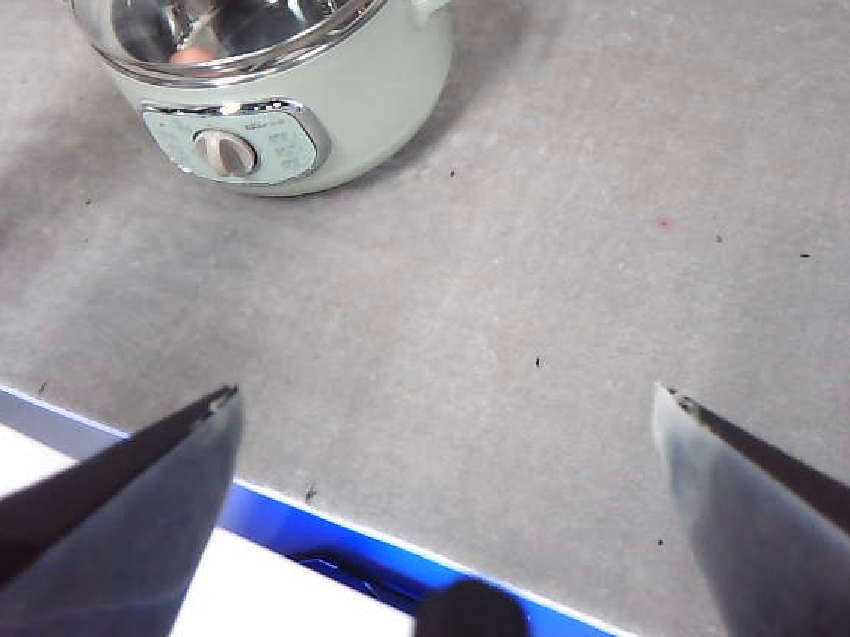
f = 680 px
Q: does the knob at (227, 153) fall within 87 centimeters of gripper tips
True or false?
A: True
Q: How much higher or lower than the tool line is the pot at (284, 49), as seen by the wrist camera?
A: Up by 5.0 centimeters
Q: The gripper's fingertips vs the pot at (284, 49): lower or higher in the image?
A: Lower
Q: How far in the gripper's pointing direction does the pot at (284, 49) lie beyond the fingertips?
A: Around 30.6 centimeters
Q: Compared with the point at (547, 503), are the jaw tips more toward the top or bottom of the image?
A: Top
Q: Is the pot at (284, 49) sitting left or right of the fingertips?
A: Left
